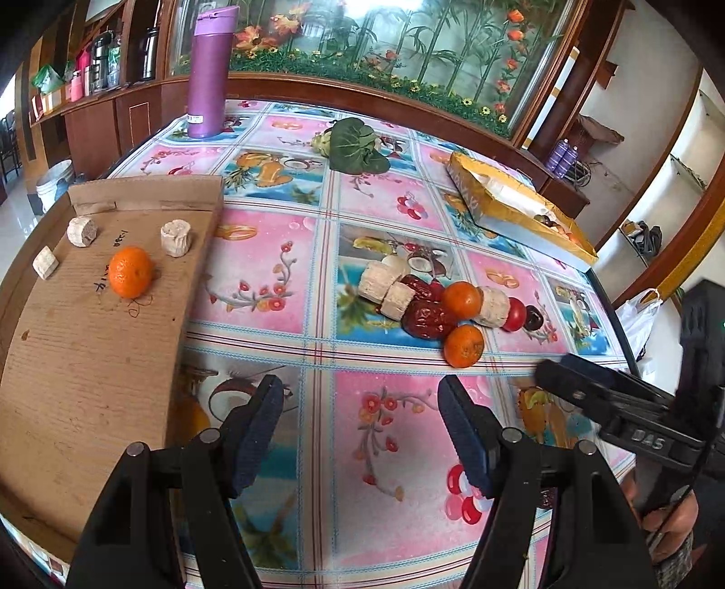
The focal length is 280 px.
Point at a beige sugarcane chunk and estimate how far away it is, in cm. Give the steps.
Pixel: (398, 297)
Opposite edges: (387, 316), (406, 285)
Apparent size = √((406 − 387)² + (316 − 285)²) = 36 px
True size ≈ 2.6 cm
Depth = focal length × true size ÷ apparent size = 280 × 2.6 ÷ 36 = 20.2 cm
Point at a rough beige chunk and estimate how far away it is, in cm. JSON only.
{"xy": [175, 234], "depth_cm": 17.3}
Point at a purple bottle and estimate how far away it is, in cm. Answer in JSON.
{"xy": [562, 146], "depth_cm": 101.4}
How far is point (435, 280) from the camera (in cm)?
25.3
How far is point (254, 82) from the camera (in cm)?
82.8
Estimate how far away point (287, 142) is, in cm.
35.7
